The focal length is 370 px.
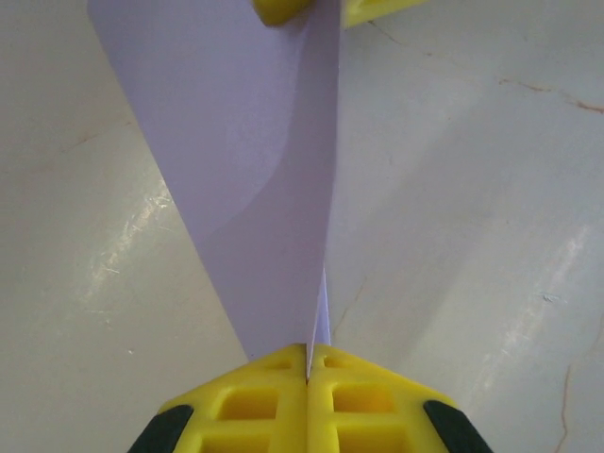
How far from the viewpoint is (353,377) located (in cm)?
7.3

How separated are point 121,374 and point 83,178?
0.220 feet

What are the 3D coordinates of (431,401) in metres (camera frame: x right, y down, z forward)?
(0.022, 0.030, 0.064)

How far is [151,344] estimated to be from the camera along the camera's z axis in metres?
0.117

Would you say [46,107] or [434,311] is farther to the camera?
[46,107]

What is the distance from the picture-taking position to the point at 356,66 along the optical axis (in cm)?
12.3

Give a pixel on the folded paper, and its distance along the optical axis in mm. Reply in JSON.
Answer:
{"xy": [265, 189], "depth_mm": 120}

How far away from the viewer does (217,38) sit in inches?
5.13

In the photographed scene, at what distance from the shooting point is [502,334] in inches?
4.20

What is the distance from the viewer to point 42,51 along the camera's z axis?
0.137 m

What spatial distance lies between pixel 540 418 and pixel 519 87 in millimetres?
99

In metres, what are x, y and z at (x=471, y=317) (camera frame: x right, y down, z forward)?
(0.050, 0.027, 0.108)

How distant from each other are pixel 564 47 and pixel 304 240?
10.3 centimetres

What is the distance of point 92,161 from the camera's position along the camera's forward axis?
5.05 inches

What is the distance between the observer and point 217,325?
4.55 inches
